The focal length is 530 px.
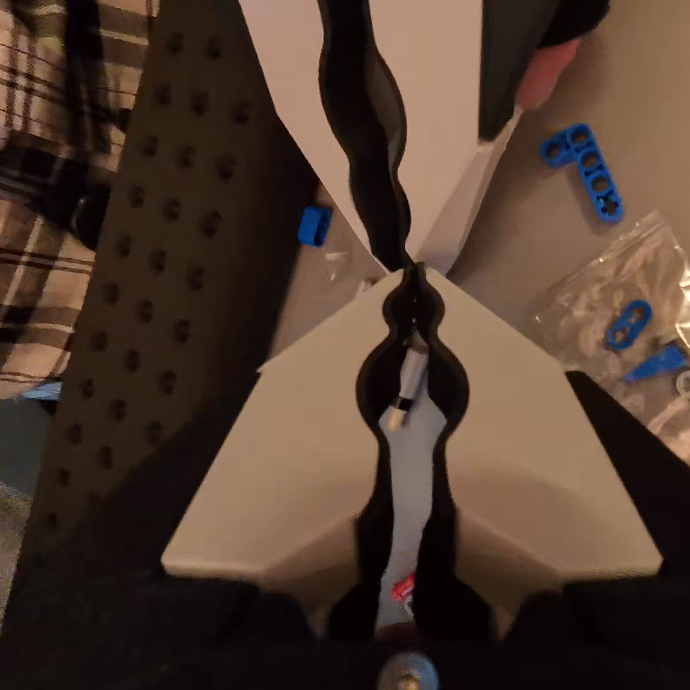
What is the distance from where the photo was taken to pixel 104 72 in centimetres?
24.0

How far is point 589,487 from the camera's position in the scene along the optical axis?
0.232 feet

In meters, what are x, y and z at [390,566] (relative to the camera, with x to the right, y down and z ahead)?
(0.018, 0.077, 0.187)

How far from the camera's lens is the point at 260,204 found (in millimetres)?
199

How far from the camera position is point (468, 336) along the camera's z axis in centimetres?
10.2

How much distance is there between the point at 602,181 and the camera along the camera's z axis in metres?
0.148

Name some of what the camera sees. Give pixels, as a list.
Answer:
- grey pin [411, 380]

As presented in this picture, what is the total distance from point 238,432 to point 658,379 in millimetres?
118

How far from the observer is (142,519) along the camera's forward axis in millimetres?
74

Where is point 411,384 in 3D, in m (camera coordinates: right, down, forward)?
(0.025, 0.013, 0.179)

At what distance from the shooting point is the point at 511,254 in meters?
0.164

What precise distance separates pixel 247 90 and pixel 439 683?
199 millimetres

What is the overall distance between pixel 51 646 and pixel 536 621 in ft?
0.170

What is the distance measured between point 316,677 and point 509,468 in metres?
0.038

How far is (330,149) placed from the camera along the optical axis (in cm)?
13.9
